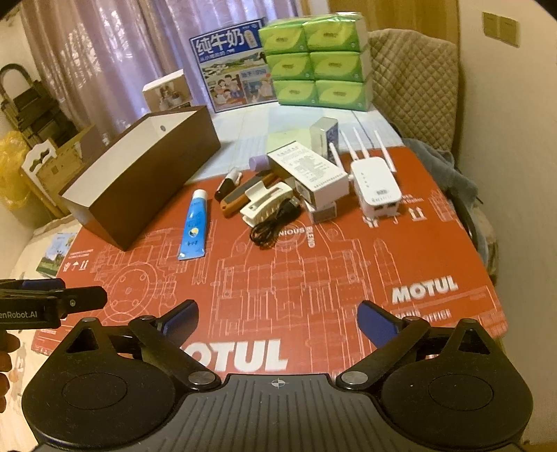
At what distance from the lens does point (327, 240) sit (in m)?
0.353

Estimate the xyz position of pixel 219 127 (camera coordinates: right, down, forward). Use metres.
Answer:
(-0.174, -0.325, 0.687)

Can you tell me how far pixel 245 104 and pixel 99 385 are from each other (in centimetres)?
83.6

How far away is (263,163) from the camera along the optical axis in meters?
0.443

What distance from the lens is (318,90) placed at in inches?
23.44

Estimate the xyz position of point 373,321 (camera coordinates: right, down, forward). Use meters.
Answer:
(0.044, 0.038, 0.112)

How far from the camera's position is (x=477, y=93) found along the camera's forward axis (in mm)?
605

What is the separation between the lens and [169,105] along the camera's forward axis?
0.641 m

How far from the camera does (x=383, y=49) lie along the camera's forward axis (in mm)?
609

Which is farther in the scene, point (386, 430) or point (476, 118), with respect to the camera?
point (476, 118)

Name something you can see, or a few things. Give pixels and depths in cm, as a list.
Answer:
- small photo box [167,90]: 60.7 cm
- padded chair [414,90]: 69.3 cm
- blue milk carton box [233,66]: 63.7 cm

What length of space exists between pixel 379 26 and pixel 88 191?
0.989 metres

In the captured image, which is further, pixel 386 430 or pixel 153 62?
pixel 153 62

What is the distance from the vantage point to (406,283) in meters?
0.284

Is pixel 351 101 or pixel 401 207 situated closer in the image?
pixel 401 207

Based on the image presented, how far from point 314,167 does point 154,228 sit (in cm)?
31.1

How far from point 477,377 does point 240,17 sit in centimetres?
171.2

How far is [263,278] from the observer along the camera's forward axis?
334 millimetres
